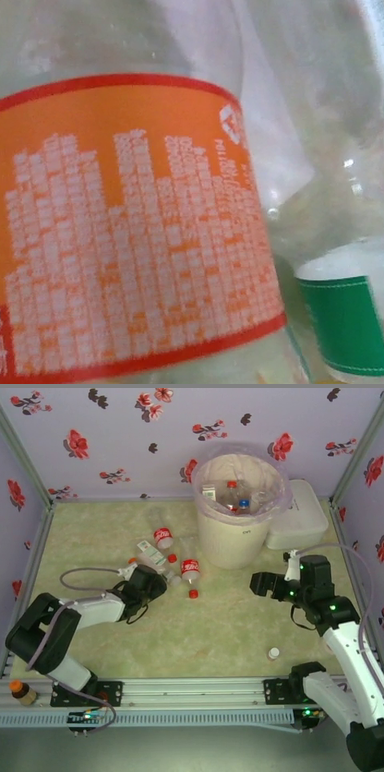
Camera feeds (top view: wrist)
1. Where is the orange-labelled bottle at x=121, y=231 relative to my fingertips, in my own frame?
Left 0.6cm, then up 4.2cm, then back 1.2cm
